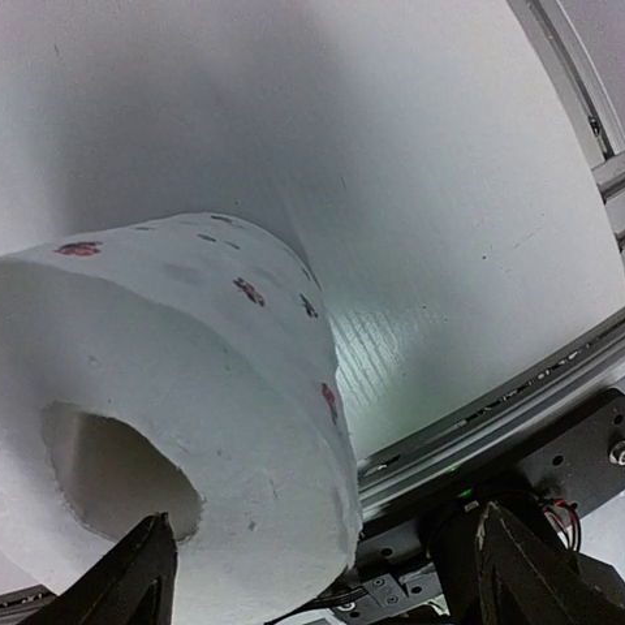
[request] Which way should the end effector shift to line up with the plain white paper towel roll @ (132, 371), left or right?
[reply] Left, that's it.
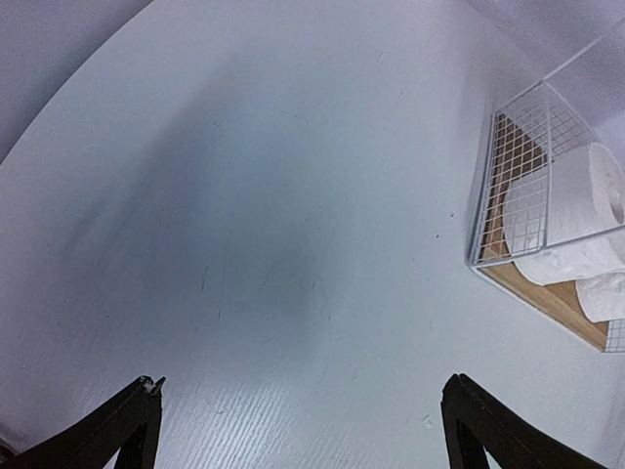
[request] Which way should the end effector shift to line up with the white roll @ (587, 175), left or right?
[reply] Right, that's it.
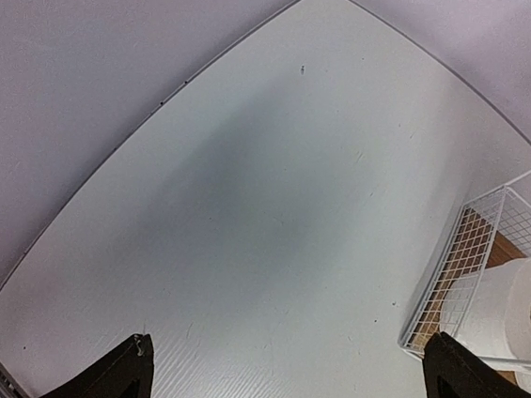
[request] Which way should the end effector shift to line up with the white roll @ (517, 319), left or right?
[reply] Right, that's it.
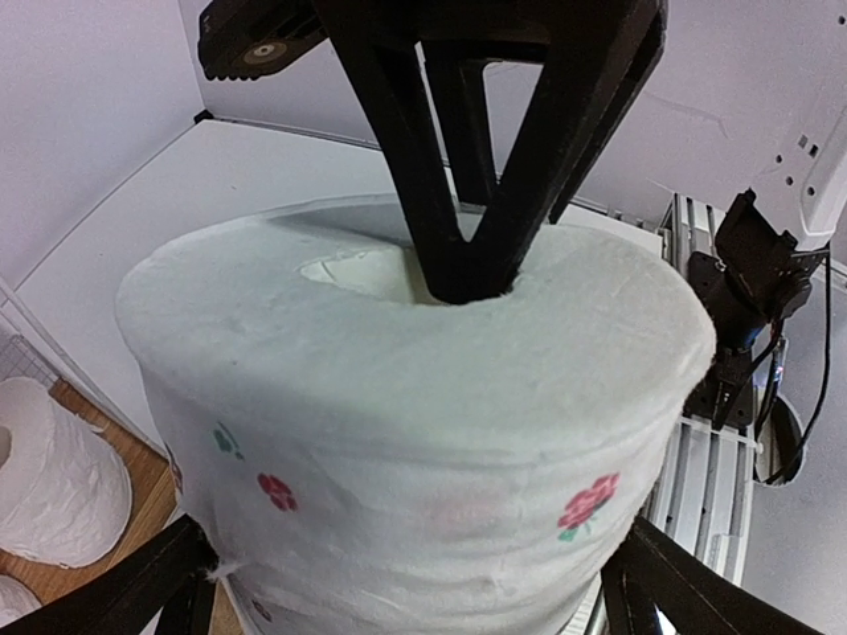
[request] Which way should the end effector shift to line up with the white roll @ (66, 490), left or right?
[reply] Left, that's it.
